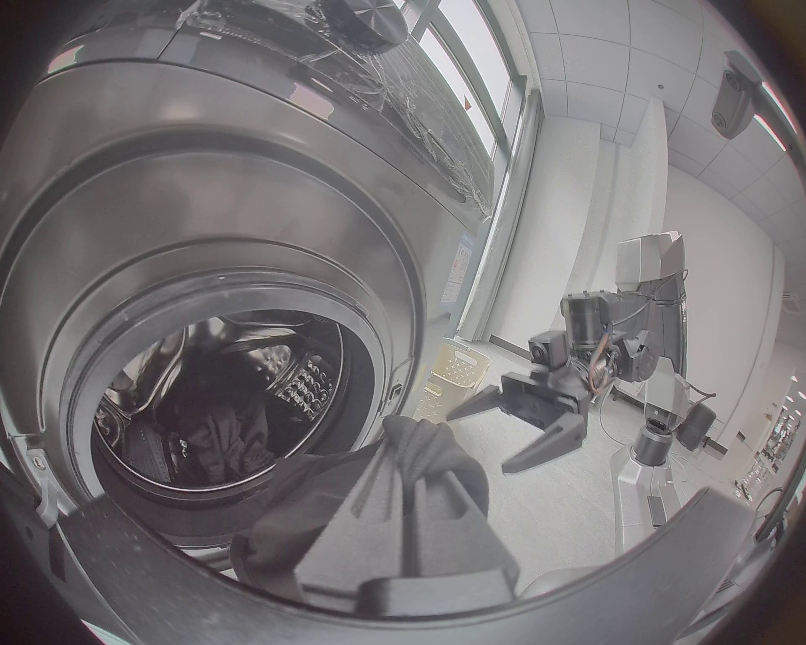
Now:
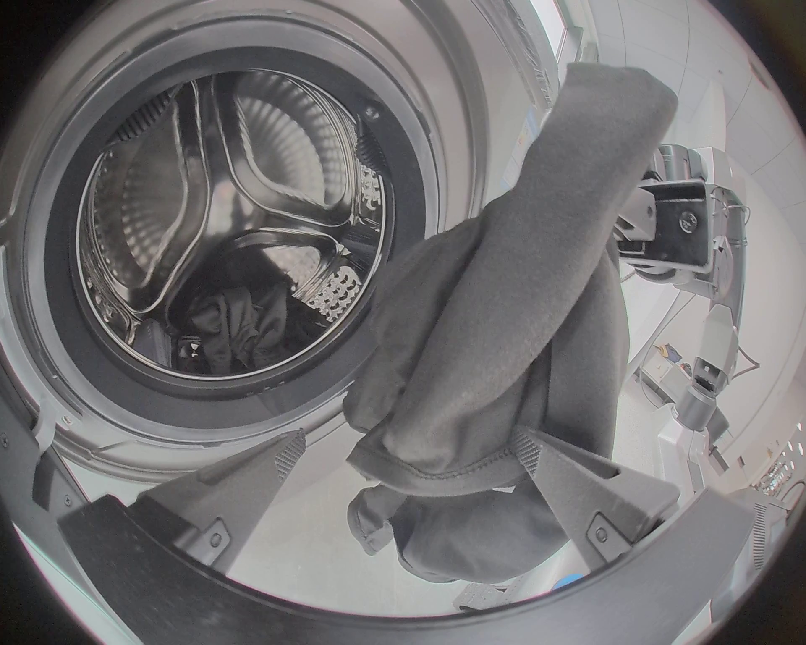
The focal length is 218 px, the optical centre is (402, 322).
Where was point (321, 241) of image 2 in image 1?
[291, 339]
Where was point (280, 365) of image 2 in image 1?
[267, 471]
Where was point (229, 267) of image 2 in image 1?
[209, 373]
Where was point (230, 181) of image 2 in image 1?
hidden
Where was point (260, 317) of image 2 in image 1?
[245, 427]
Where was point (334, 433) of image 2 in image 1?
hidden
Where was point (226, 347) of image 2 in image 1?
[220, 459]
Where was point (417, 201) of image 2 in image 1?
[364, 355]
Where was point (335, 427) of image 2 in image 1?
hidden
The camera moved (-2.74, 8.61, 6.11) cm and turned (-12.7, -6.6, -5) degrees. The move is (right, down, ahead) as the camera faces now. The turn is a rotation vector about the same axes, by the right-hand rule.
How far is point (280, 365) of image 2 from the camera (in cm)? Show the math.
Same point in image 1: (267, 471)
Lens distortion: too large to triangulate
Estimated depth ≈ 26.1 cm
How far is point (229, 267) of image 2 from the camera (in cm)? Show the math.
Same point in image 1: (209, 373)
Lens distortion: too large to triangulate
Estimated depth ≈ 31.9 cm
